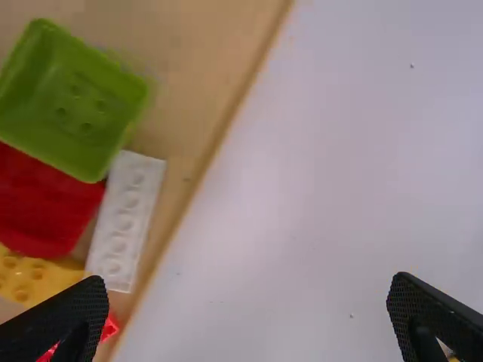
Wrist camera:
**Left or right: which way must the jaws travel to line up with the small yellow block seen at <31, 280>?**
left

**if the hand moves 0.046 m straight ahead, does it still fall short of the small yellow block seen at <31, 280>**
yes

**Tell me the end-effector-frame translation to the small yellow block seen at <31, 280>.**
left 0.136 m, down 0.062 m and forward 0.067 m

